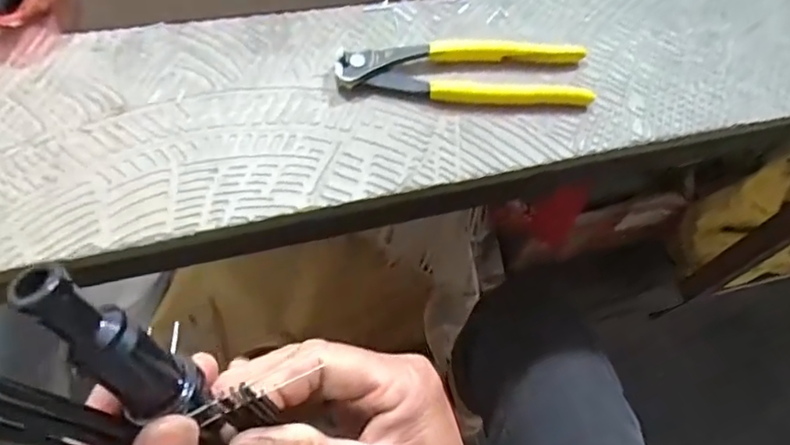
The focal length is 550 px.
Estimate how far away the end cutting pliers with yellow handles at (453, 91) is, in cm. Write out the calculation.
Endpoints: (341, 87), (590, 90)
True size ≈ 16.5 cm
Apparent size = √((590 − 341)² + (90 − 87)²) = 249 px
Distance = focal length × true size / apparent size = 550 × 16.5 / 249 = 36.4 cm
